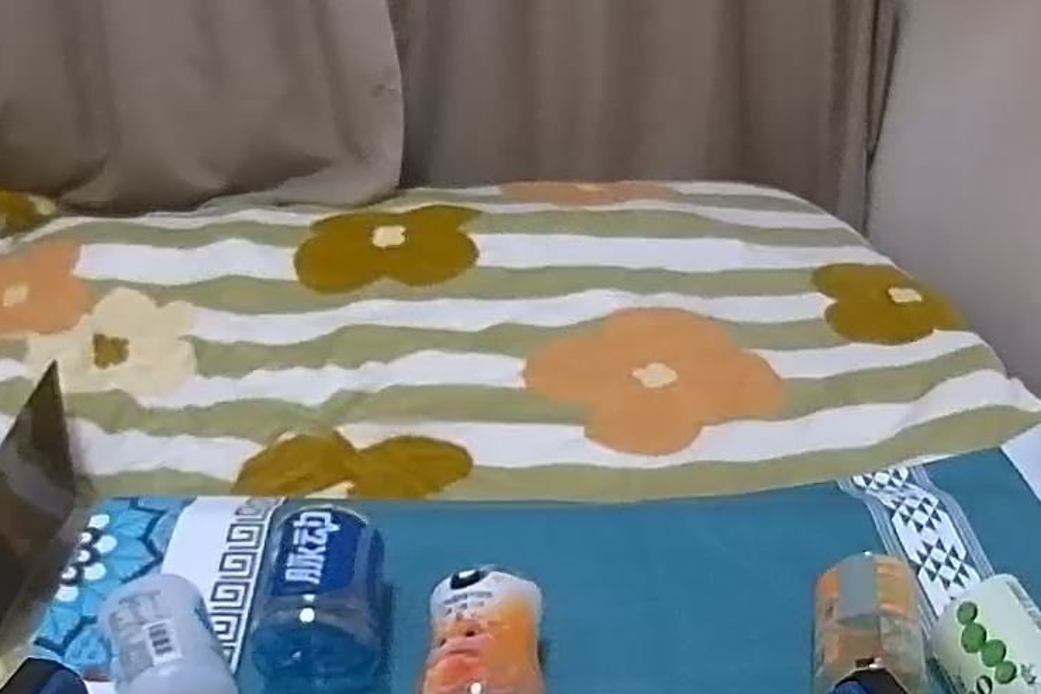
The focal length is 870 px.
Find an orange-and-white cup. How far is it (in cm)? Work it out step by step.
Location: (486, 670)
Endpoints: (421, 667), (542, 667)
Apparent size = 542 - 421 = 121 px
True size ≈ 5.5 cm
Distance = focal length · true size / apparent size = 870 · 5.5 / 121 = 39.5 cm
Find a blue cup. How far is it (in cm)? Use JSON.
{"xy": [322, 601], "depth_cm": 40.4}
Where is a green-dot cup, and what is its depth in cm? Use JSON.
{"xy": [1019, 670], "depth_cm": 34.6}
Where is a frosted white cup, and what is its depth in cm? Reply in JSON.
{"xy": [169, 659], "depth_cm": 37.4}
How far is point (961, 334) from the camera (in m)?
0.975
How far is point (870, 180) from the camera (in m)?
1.461
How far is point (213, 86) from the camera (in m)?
1.354
